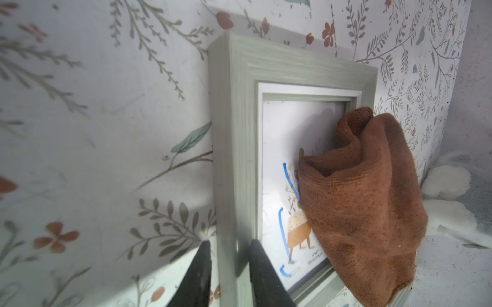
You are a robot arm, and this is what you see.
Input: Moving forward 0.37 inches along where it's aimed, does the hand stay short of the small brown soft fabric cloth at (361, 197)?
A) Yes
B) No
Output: A
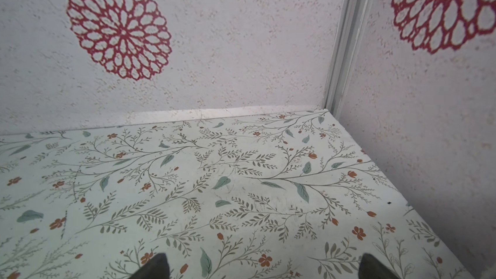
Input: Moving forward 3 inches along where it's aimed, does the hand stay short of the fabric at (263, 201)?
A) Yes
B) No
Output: A
